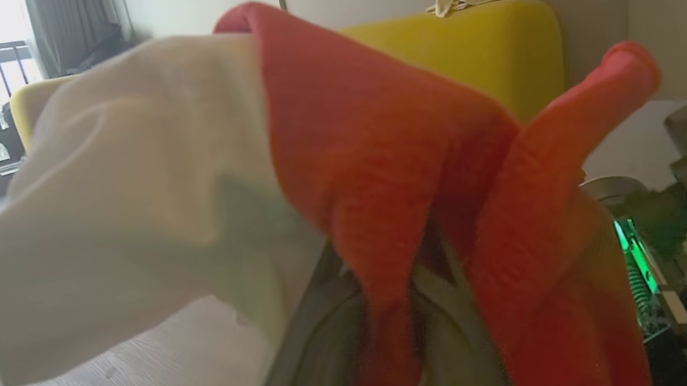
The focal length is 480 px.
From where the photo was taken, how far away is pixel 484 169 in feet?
0.47

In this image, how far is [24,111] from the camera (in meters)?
2.64

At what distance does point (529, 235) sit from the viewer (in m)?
0.14

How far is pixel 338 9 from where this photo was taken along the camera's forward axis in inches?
81.86

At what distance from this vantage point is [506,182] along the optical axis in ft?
0.46

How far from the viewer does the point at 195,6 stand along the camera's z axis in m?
2.87

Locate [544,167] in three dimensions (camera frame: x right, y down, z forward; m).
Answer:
(0.059, -0.007, 0.137)

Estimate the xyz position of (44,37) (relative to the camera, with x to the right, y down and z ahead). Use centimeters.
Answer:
(-200.7, -105.2, 337.3)

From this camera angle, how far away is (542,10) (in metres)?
1.32

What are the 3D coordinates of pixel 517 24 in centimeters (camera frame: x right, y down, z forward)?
(48.8, -47.6, 128.6)

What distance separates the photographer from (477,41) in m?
1.36

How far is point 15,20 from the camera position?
11.239 feet
